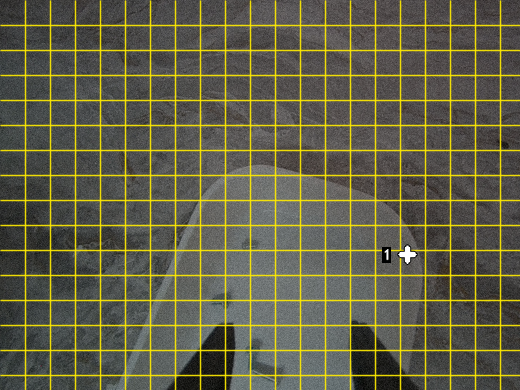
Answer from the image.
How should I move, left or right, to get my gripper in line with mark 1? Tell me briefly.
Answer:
That's right.
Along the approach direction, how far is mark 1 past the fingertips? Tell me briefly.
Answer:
Around 71 mm to go.
